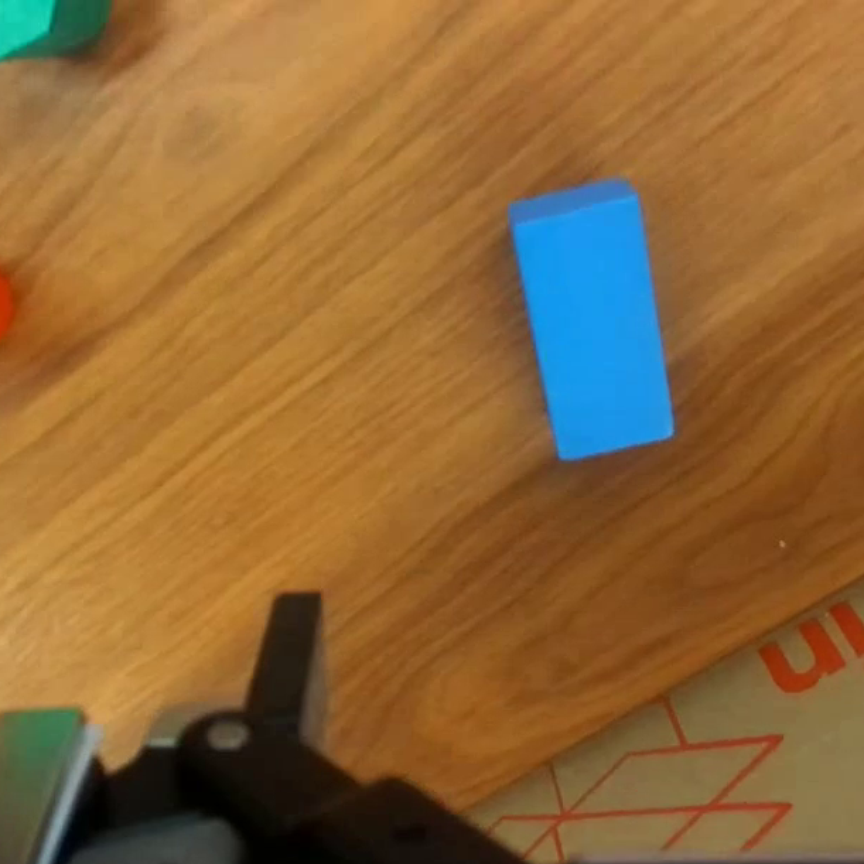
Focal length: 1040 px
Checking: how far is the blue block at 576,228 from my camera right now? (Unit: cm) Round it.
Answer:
23
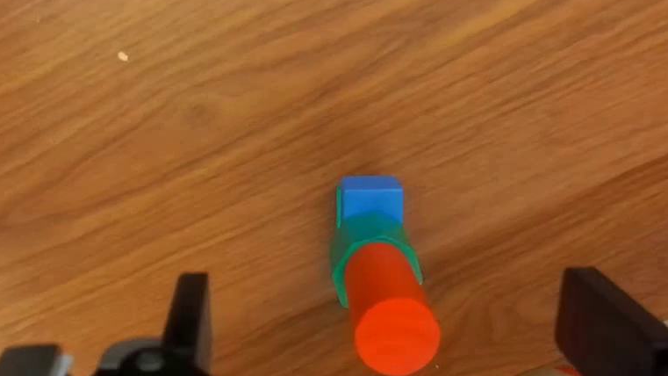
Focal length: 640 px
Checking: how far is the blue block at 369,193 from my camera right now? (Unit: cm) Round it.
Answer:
32
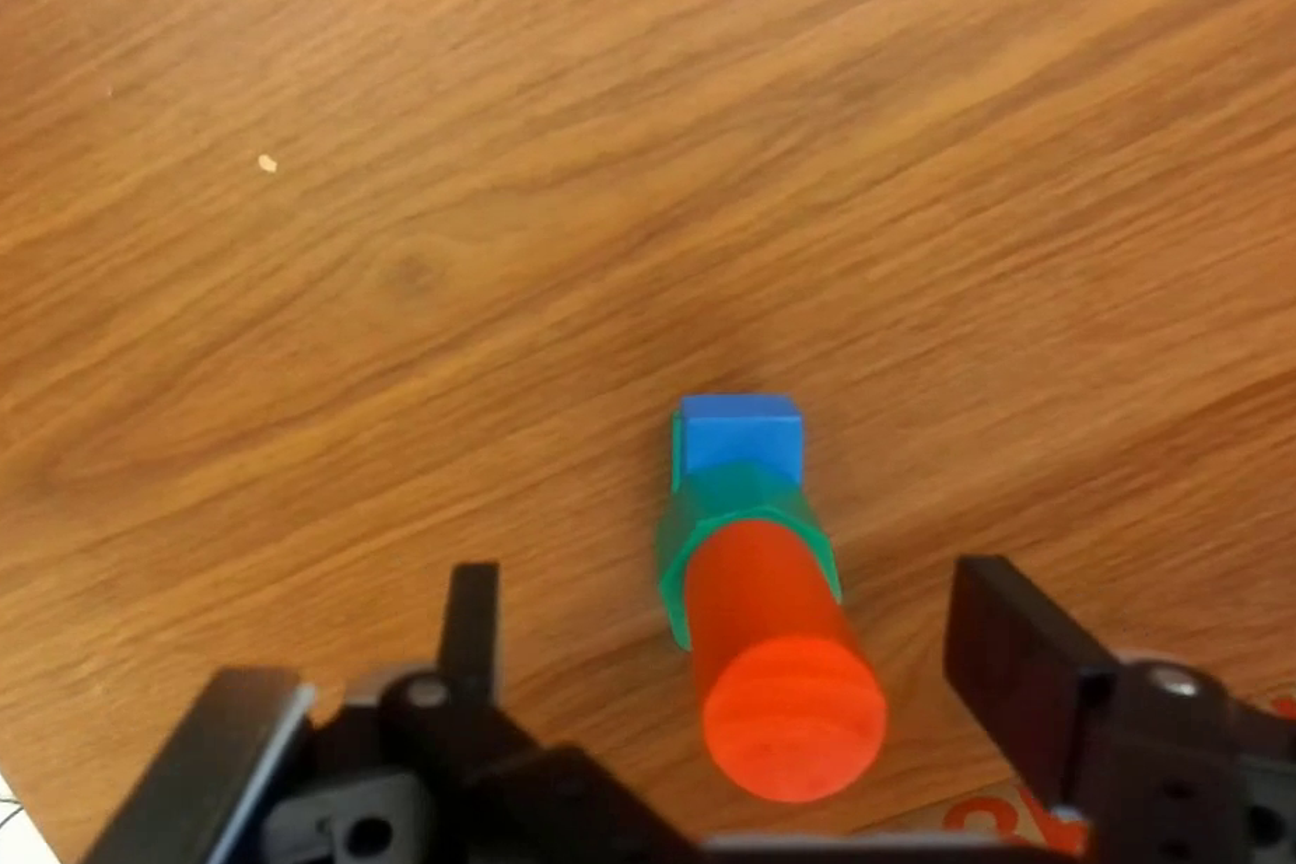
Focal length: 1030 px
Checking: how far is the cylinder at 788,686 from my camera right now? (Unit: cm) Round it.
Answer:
17
